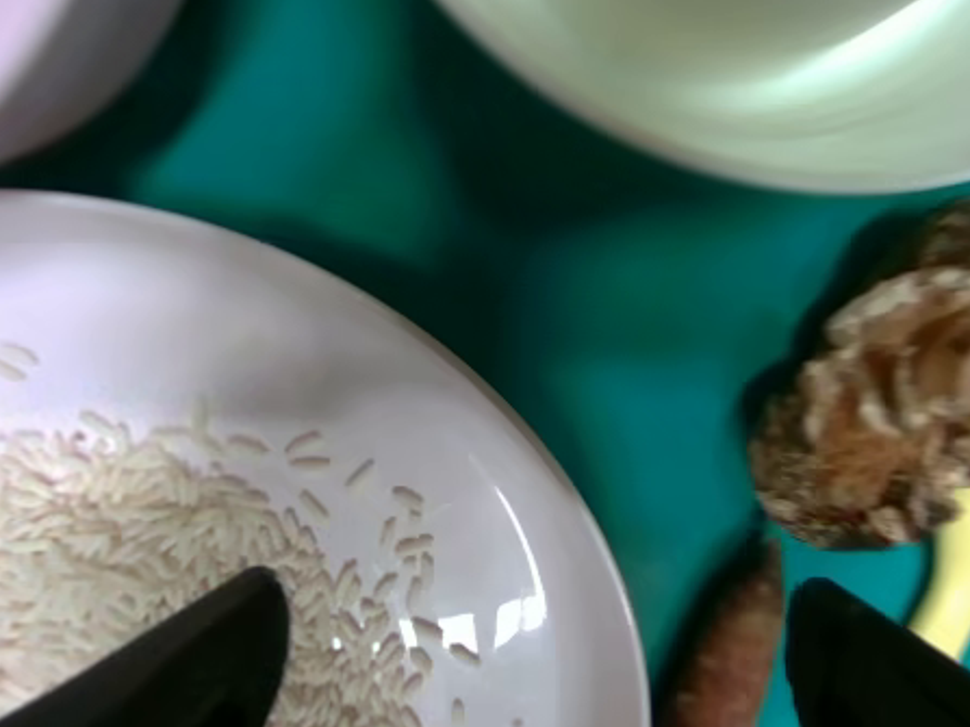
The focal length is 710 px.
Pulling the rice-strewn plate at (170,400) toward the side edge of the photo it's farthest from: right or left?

right

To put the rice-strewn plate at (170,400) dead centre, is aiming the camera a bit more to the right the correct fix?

no

